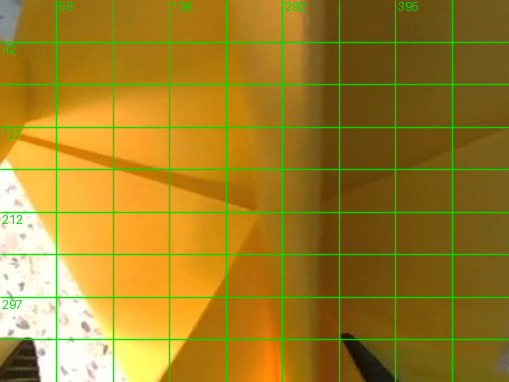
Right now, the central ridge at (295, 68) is 49 mm from the gripper tips.
